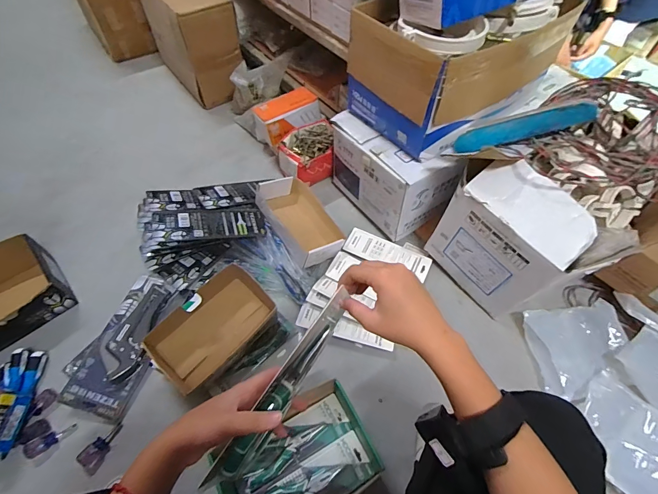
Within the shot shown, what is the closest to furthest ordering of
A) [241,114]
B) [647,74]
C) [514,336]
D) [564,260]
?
[564,260] < [514,336] < [241,114] < [647,74]

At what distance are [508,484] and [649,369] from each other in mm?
676

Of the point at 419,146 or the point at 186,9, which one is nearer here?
the point at 419,146

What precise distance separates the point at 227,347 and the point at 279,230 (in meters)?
0.322

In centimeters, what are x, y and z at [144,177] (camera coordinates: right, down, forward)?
(-59.4, -22.5, 112.9)

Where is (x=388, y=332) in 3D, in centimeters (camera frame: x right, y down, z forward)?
(5.5, 7.9, 32.3)

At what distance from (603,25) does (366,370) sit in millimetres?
1491

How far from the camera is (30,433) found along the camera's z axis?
0.637 meters

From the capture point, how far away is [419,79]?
0.681m

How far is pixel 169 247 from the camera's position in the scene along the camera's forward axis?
0.802 metres

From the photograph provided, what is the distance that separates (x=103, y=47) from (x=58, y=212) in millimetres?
846

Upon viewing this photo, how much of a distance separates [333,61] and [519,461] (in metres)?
1.199

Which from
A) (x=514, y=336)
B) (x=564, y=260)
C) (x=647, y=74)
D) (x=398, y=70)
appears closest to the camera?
(x=564, y=260)

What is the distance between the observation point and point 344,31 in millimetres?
883

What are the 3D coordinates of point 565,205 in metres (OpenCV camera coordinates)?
(0.444, -0.077, 0.656)

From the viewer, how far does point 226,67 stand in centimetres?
123.7

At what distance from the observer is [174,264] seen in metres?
0.854

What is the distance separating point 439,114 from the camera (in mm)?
711

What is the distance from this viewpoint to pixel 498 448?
27.3 centimetres

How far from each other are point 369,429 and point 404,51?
29.44 inches

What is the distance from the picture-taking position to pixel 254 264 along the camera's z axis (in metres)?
0.885

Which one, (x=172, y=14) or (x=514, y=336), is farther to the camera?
(x=172, y=14)

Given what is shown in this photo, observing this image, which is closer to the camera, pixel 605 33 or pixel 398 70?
pixel 398 70
